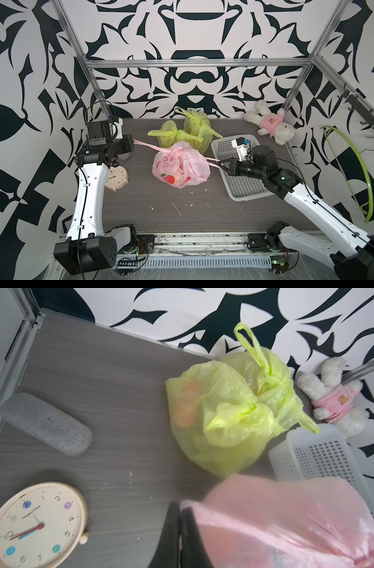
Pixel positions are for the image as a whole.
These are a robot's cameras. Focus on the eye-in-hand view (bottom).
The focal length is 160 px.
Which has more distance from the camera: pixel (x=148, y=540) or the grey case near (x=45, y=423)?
pixel (x=148, y=540)
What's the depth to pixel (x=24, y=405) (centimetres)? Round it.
27 centimetres
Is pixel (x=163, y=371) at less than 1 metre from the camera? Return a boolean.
true
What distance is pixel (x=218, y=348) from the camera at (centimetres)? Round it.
57 centimetres
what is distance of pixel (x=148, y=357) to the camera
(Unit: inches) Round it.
18 inches
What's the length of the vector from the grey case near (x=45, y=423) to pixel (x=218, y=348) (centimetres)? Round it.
54 centimetres
